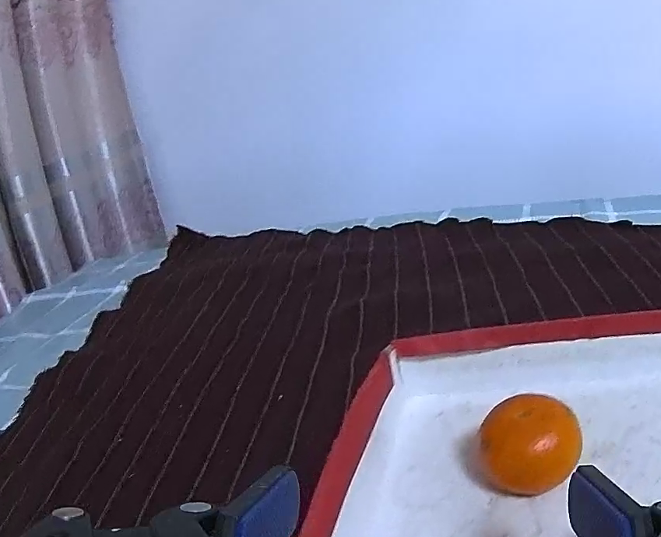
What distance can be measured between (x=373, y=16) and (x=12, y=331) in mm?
691

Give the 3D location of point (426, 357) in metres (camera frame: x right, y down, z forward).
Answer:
(0.048, 0.045, 0.290)

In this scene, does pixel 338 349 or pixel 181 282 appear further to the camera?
pixel 181 282

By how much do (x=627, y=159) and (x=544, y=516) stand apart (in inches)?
28.47

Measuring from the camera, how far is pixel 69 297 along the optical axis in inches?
27.39

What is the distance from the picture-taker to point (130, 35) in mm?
1097

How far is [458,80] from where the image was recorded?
2.798 feet

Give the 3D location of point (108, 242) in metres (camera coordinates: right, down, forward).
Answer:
(-0.472, -0.064, 1.176)

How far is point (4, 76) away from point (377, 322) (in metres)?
0.862

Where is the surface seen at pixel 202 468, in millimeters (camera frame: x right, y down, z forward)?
(-70, 102, 290)

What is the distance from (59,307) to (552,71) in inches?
29.18

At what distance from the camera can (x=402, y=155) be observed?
938 mm

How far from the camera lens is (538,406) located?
21.8cm

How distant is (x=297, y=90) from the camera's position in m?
0.980

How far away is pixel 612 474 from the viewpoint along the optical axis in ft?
0.689

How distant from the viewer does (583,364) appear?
0.886 ft

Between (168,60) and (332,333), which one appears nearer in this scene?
(332,333)

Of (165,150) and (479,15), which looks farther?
(165,150)

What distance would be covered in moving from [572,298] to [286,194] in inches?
29.52

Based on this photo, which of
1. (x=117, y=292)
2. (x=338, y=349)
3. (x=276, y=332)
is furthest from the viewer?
(x=117, y=292)

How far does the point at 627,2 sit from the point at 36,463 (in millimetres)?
863

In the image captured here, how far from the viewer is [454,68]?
84.9 cm

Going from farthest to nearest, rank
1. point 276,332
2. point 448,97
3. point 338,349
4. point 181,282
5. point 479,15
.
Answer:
point 448,97 > point 479,15 > point 181,282 > point 276,332 > point 338,349
